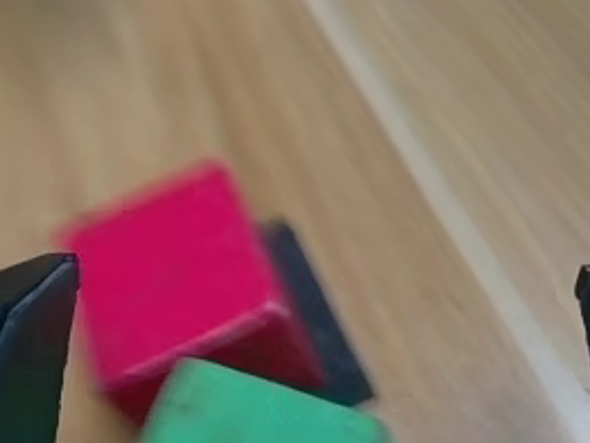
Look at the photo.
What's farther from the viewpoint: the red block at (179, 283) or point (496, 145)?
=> point (496, 145)
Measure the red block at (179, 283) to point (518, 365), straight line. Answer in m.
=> 0.073 metres
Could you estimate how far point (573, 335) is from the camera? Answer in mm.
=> 185 millimetres
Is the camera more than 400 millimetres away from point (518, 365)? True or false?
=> false
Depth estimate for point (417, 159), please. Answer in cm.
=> 21.8 centimetres
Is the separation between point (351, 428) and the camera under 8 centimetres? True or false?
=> false
